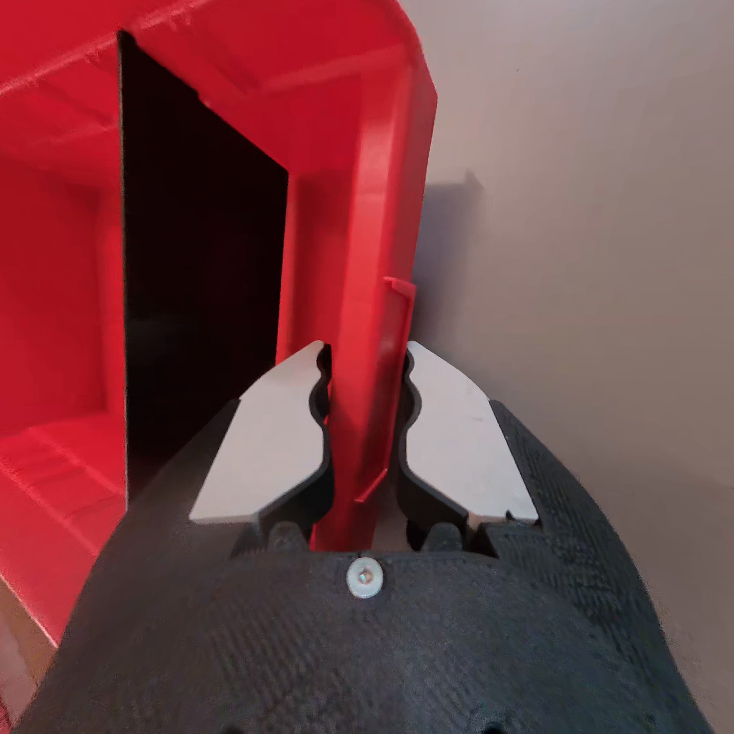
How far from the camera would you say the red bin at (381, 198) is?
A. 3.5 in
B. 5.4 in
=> A. 3.5 in
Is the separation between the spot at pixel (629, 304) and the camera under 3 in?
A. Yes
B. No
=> B. No
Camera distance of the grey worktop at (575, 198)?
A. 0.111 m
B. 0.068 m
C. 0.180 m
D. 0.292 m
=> A. 0.111 m
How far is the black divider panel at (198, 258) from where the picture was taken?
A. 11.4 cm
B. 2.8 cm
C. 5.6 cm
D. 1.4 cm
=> A. 11.4 cm
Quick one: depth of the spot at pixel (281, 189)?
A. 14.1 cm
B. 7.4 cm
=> A. 14.1 cm
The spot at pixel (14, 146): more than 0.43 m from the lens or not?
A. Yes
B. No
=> B. No
